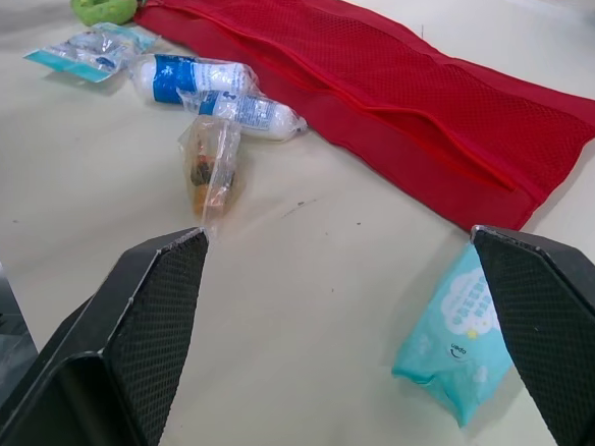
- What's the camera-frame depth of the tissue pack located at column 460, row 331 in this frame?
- Somewhere near 17.0 cm.
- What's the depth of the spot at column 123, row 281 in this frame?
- Somewhere near 6.9 cm.
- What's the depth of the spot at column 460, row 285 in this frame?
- Somewhere near 18.3 cm.
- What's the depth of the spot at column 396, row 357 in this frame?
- Somewhere near 18.1 cm.
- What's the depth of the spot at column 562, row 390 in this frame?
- Somewhere near 6.9 cm.
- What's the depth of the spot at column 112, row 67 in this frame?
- Somewhere near 34.1 cm.
